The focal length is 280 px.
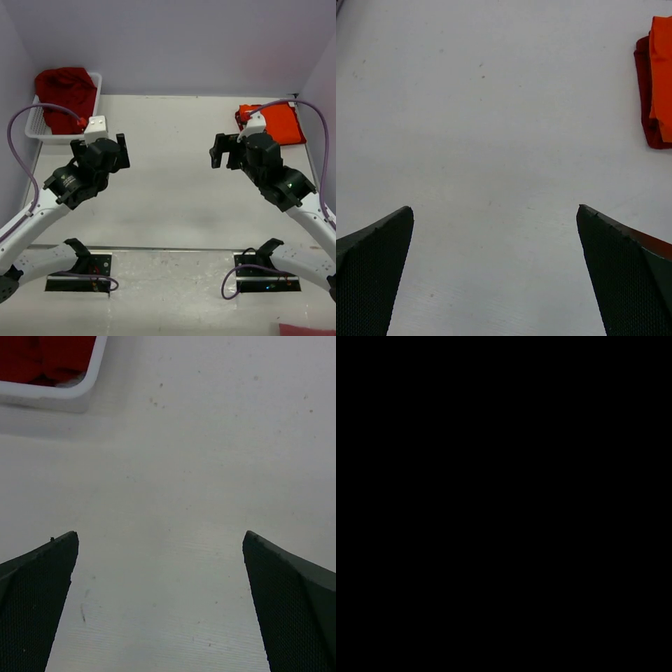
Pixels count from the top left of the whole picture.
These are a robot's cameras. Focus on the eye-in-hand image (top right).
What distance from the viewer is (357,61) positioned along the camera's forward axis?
555 millimetres

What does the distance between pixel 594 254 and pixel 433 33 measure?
557 mm

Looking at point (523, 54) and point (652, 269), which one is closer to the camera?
point (652, 269)

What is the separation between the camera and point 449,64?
0.523 meters

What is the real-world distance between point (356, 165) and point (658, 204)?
49.5 cm

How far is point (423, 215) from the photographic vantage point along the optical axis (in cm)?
43.7

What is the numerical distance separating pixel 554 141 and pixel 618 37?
23.0cm

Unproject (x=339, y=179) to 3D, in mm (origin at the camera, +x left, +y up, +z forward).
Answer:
(292, -20, 477)

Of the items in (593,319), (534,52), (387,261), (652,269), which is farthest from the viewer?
(534,52)

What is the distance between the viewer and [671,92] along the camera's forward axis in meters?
0.391

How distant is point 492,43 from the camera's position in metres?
0.524

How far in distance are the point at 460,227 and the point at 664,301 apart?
373 mm

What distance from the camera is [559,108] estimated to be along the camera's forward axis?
0.465 meters

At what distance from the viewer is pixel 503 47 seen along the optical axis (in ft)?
1.699

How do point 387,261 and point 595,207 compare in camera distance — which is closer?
point 387,261

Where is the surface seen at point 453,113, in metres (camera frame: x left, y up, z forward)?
(0.090, 0.096, 0.488)

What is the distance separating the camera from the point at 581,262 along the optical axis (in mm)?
387
